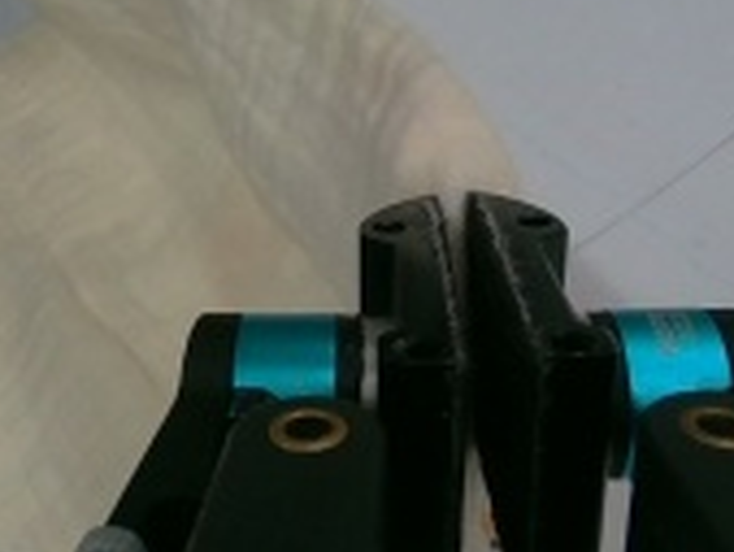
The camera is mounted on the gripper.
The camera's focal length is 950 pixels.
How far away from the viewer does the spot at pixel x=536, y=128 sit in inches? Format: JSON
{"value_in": 10.0}

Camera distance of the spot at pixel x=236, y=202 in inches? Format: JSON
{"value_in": 10.5}

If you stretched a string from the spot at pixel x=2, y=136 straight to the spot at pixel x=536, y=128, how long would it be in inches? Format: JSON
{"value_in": 7.0}

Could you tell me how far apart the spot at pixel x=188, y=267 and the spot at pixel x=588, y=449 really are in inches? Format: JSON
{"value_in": 7.5}

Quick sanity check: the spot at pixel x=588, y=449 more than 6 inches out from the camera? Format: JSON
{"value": false}

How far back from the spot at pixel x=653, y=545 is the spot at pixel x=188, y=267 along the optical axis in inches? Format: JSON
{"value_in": 7.4}

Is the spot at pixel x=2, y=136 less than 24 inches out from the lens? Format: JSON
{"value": true}

